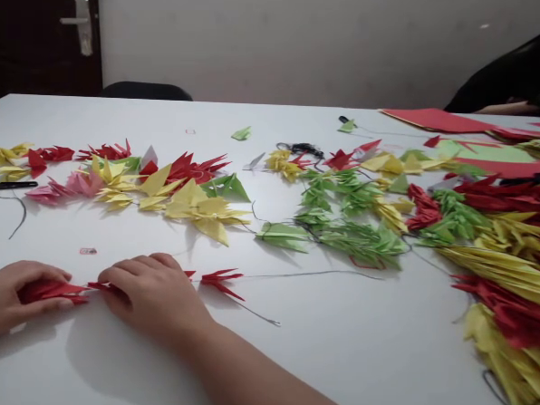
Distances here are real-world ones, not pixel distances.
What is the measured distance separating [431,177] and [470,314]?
0.45 metres

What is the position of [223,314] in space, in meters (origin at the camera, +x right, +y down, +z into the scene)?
(-0.048, 0.156, 0.317)

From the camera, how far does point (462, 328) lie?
1.374ft

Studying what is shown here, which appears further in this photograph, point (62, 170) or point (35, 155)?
point (62, 170)

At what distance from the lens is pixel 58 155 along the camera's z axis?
46.3 cm

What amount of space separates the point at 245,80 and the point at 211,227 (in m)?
1.60

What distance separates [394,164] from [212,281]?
57.7 cm

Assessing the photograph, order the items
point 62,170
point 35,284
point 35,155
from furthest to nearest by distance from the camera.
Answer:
1. point 62,170
2. point 35,155
3. point 35,284

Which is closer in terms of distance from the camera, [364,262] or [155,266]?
[155,266]

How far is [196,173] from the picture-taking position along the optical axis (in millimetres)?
508

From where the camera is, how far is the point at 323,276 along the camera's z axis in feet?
1.37

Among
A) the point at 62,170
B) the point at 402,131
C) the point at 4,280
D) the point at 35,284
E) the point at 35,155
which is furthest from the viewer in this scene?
the point at 402,131

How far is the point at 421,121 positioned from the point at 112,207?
3.571 feet

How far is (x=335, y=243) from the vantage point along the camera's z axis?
0.46 metres

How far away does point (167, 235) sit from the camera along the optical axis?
15.36 inches

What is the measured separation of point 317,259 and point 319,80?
1.76 m

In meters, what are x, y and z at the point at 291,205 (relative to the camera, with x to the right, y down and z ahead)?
(0.030, 0.007, 0.533)

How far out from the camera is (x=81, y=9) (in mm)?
1139

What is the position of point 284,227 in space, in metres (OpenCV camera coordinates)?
(0.016, 0.046, 0.460)

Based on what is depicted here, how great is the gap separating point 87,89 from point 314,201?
167.4cm

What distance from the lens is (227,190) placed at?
1.656 feet

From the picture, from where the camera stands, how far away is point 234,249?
16.03 inches

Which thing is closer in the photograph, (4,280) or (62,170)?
(4,280)
